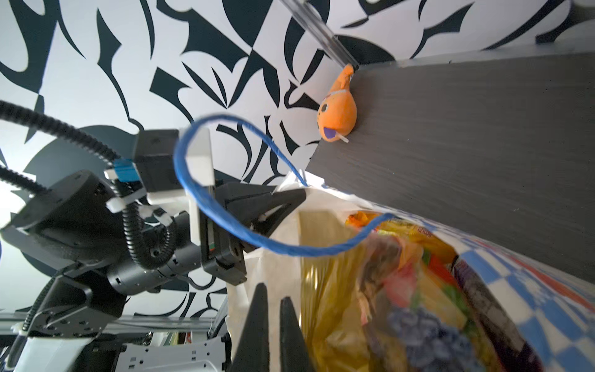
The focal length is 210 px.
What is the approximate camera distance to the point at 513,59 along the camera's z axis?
0.343 metres

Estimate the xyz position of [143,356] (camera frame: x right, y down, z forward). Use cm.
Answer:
(-26.4, 29.0, 38.2)

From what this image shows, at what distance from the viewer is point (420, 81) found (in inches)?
18.61

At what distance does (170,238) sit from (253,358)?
0.164 meters

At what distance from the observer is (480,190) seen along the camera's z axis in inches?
12.64

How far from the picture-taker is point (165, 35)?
47.7cm

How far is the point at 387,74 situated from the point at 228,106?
0.443m

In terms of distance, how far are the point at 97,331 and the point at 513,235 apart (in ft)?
1.713

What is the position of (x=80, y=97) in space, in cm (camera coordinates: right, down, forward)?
(-46.6, -18.8, 46.6)

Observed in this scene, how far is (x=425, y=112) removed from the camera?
0.434 metres

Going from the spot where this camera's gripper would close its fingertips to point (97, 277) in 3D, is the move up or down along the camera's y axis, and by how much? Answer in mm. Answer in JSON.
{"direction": "down", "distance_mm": 31}

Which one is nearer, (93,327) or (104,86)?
(93,327)

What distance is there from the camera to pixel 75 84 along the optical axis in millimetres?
454

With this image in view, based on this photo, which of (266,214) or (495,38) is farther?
(495,38)

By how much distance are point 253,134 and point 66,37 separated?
0.435m

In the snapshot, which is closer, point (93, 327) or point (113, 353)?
point (93, 327)

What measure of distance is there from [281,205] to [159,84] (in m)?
0.503

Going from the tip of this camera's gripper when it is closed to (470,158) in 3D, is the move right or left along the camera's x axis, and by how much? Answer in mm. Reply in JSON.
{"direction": "right", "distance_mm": 303}

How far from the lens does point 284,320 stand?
78 millimetres

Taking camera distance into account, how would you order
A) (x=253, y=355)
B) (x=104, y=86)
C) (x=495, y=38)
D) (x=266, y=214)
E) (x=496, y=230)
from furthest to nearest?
(x=104, y=86) → (x=495, y=38) → (x=496, y=230) → (x=266, y=214) → (x=253, y=355)

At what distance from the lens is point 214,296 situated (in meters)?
0.817

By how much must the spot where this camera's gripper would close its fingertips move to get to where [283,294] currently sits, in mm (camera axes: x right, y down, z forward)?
(-7, 85, 188)

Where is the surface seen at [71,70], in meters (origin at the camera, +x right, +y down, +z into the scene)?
(-0.462, -0.232, 0.443)

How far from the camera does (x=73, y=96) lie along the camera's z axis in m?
0.461

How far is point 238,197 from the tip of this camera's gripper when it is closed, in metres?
0.122

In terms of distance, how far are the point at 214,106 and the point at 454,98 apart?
55.9 centimetres

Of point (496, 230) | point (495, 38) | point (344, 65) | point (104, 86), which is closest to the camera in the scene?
point (496, 230)
